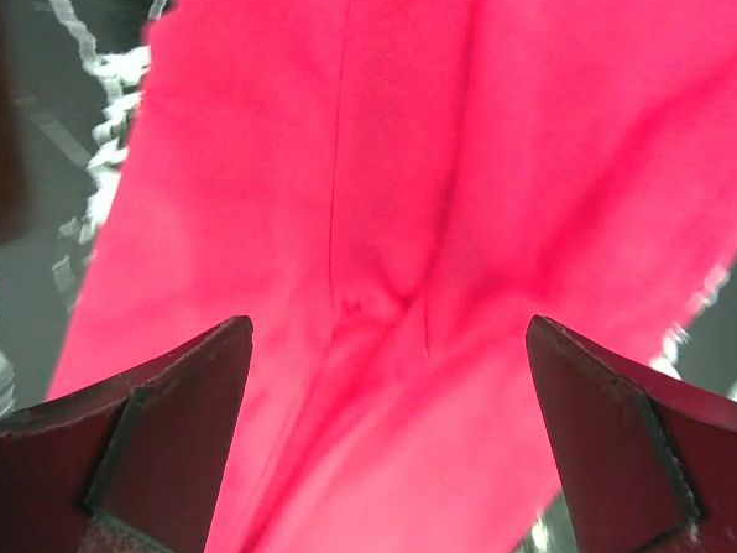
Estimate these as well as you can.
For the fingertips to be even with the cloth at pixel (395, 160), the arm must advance 0.06 m.
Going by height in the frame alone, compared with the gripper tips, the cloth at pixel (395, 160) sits higher.
